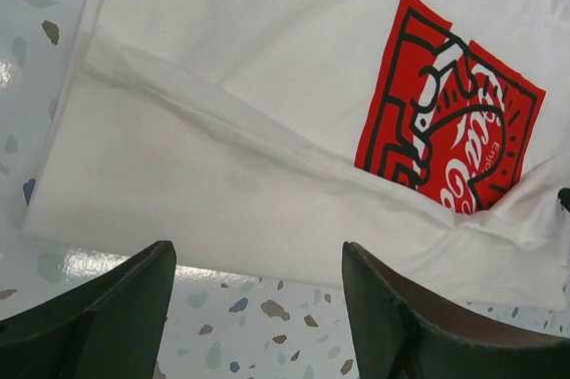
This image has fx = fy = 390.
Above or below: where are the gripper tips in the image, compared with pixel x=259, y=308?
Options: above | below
above
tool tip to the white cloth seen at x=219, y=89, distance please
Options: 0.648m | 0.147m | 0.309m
0.147m
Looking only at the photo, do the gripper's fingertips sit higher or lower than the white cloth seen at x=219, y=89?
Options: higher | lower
lower
